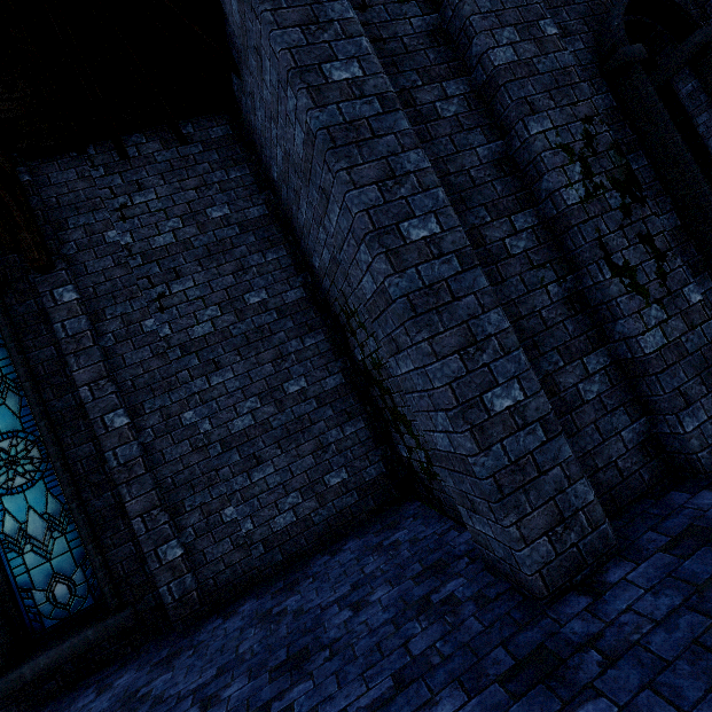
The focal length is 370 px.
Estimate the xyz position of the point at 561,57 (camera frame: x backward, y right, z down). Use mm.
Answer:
(-3592, 2032, -2949)

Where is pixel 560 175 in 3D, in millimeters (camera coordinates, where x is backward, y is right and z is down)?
(-3337, 1871, -1649)

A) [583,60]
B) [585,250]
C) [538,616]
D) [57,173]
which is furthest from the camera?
[57,173]

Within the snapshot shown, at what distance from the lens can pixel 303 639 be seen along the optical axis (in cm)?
355

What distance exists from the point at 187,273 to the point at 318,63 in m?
3.74

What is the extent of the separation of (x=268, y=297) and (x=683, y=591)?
5545 millimetres

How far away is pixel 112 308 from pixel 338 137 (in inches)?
172

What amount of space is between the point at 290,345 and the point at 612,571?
15.2ft

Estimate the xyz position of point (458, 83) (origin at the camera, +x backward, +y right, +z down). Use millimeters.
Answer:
(-3633, 1022, -2727)

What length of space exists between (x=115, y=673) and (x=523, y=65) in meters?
8.19

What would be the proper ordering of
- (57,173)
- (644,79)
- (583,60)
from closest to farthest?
(644,79)
(583,60)
(57,173)

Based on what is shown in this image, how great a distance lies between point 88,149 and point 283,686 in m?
7.42

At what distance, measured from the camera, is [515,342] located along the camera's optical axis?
2951 millimetres

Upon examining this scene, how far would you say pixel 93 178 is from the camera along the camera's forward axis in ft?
18.5

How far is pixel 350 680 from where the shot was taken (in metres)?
2.80

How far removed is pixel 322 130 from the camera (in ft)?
9.50

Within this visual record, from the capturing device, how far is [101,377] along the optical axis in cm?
516

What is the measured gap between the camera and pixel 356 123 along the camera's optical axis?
2.97 m

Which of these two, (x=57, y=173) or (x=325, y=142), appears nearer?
(x=325, y=142)

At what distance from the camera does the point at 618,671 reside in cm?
201

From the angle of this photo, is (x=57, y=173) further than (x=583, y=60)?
Yes

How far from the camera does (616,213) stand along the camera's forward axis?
341cm

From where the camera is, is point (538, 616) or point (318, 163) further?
point (318, 163)
